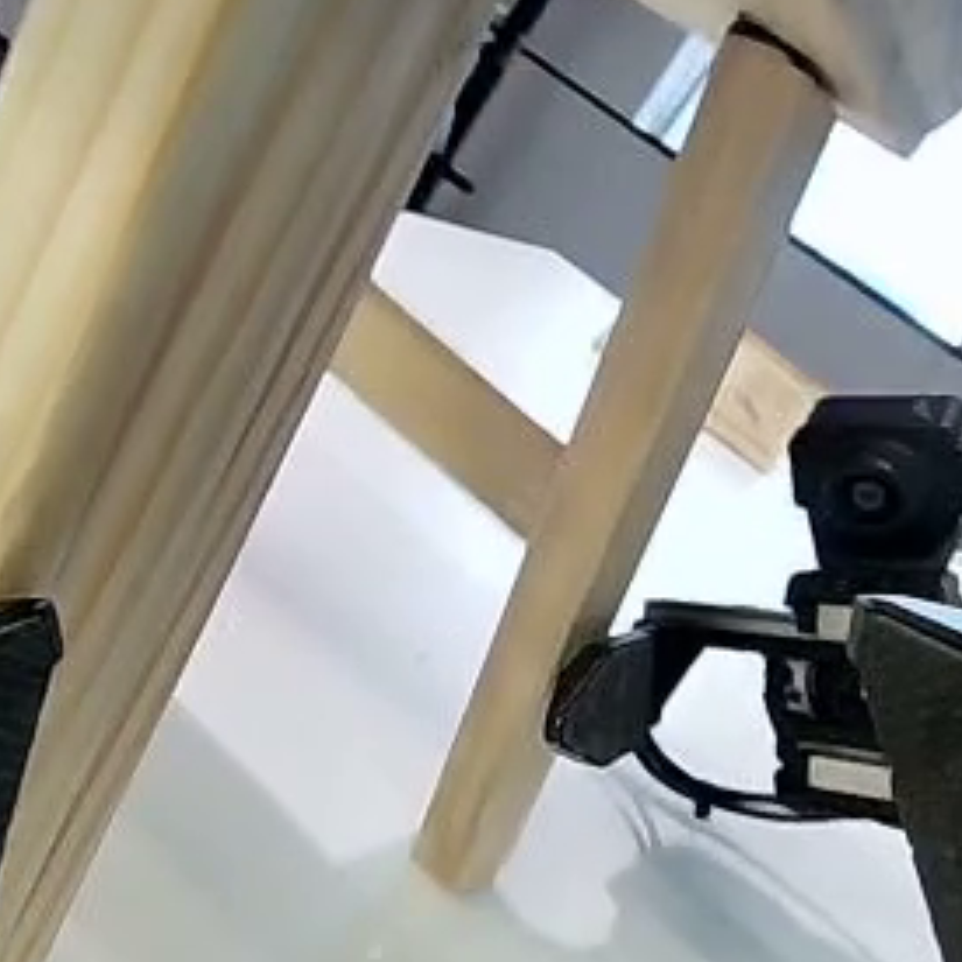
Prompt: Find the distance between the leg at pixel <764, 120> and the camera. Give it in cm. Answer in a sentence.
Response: From the viewpoint of this photo, the leg at pixel <764, 120> is 25.0 cm away.

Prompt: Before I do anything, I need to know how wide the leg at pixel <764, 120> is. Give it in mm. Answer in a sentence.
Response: The leg at pixel <764, 120> has a width of 30 mm.

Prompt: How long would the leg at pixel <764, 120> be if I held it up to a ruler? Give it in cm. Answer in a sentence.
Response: The overall length of the leg at pixel <764, 120> works out to 22.9 cm.

